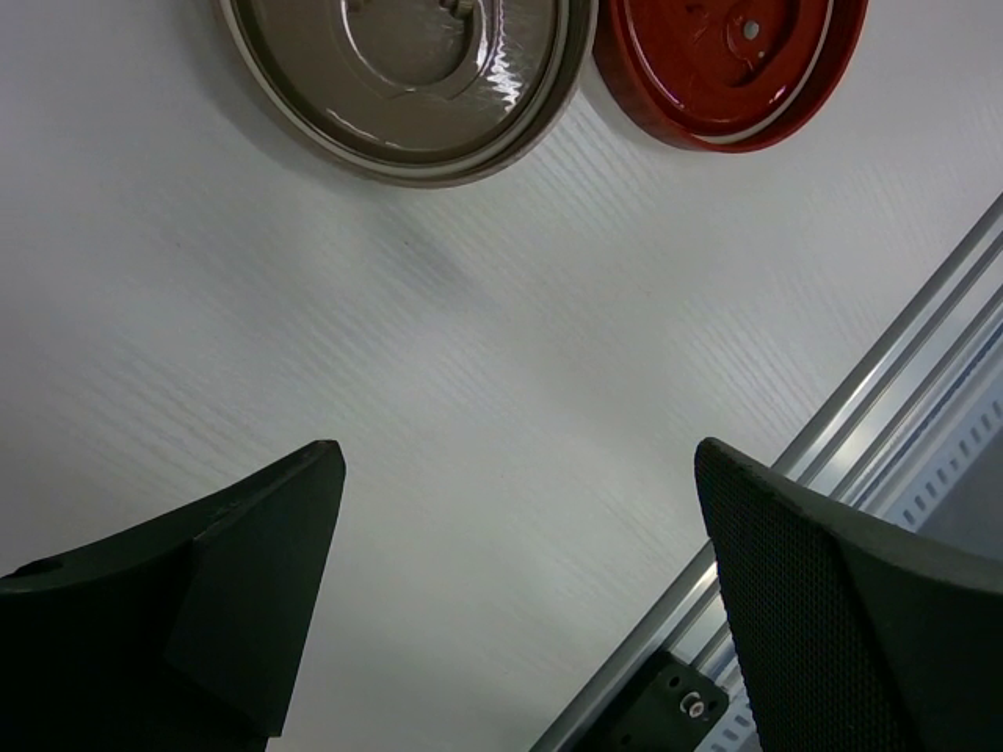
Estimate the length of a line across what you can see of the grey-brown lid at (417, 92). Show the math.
Actual span ≈ 9.5 cm
Opposite edges: (265, 92), (571, 92)
Span in the image = 571 - 265 = 306 px
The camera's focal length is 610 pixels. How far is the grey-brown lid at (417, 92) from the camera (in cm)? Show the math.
Distance from the camera = focal length × actual span / span in the image = 610 × 9.5 / 306 = 18.9 cm
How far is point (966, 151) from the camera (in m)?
0.308
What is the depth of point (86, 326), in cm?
18.2
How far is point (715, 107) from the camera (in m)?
0.234
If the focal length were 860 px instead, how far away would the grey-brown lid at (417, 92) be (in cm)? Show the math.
Distance from the camera = focal length × actual span / span in the image = 860 × 9.5 / 306 = 26.7 cm
